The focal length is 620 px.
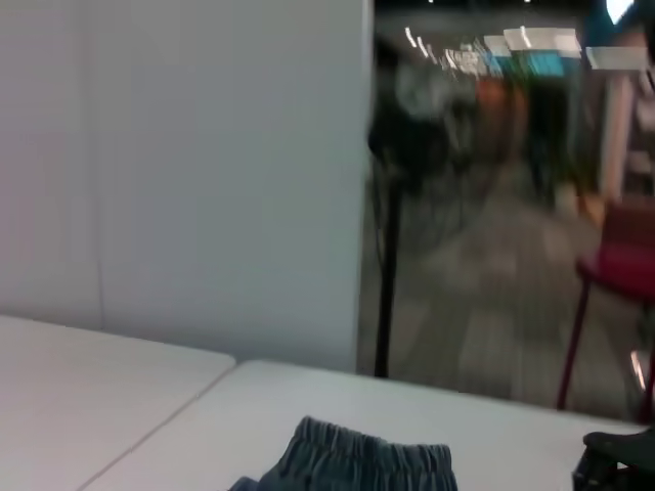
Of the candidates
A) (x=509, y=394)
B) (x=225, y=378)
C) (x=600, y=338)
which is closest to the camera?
(x=225, y=378)

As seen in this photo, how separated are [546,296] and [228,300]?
2.66 m

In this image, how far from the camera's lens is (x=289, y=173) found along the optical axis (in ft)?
2.63

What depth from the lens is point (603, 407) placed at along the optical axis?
211.6cm

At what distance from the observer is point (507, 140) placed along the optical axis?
3.81 m

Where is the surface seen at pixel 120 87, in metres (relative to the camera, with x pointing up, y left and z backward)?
(0.213, 0.264, -0.830)

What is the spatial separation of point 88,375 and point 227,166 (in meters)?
0.31

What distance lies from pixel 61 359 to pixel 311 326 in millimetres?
317

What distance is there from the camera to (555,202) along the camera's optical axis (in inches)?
152.06

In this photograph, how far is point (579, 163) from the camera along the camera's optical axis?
3755mm

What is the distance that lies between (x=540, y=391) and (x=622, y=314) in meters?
1.03

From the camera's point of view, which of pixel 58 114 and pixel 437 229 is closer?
pixel 58 114

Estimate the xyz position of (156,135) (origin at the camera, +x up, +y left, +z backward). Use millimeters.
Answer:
(151, 219, -835)

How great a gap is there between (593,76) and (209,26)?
3.37m

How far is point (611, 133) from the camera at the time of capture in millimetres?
3645

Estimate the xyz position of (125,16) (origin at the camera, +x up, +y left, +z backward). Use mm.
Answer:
(296, 249, -803)

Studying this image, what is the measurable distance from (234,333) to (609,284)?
1.27 meters

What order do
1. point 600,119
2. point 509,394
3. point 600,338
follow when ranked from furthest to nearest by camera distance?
point 600,119 → point 600,338 → point 509,394

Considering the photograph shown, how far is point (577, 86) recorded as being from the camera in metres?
3.63

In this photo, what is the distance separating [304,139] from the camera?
2.578 feet

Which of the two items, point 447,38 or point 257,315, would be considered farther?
point 447,38

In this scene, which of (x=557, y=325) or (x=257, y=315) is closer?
(x=257, y=315)

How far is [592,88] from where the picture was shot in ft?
11.86
